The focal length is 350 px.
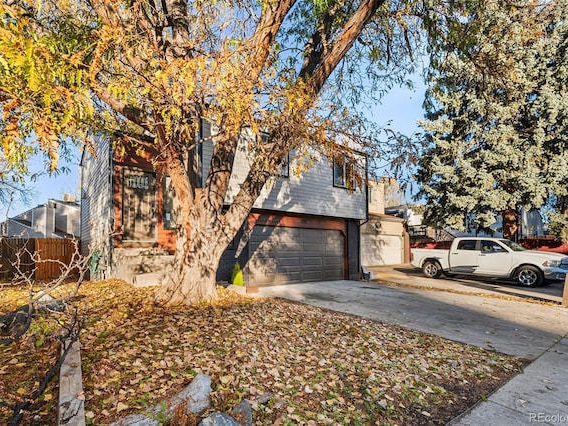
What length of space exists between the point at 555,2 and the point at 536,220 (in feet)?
51.0

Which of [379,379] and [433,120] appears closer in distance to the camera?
[379,379]

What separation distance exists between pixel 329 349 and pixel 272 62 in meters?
4.37

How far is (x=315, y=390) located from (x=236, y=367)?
0.86 m

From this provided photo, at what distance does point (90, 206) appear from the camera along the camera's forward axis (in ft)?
40.9

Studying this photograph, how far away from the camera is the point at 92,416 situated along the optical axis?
2.59m

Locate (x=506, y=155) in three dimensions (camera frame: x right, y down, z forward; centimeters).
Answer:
(970, -251, 1537)

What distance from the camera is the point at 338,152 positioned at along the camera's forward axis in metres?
6.07

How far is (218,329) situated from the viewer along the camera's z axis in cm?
466

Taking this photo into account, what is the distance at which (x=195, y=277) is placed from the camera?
19.4 ft

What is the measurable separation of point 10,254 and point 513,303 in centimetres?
1530

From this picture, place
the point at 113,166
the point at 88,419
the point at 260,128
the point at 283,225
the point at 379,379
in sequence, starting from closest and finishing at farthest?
1. the point at 88,419
2. the point at 379,379
3. the point at 260,128
4. the point at 113,166
5. the point at 283,225

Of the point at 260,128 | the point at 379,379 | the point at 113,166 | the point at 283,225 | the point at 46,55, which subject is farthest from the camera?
the point at 283,225

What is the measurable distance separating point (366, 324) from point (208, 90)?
4632 millimetres

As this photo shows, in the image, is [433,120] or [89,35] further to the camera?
[433,120]

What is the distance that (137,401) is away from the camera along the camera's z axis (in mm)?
2834

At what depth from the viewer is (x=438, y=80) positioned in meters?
8.02

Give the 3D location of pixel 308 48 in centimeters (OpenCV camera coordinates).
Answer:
(45, -302, 636)

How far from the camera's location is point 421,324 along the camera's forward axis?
6655 millimetres

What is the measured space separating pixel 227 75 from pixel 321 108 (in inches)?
74.5

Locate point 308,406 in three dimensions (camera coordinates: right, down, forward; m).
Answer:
(0.23, 1.83, 3.27)

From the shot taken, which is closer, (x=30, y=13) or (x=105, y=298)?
(x=30, y=13)

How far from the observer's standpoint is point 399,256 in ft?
71.8
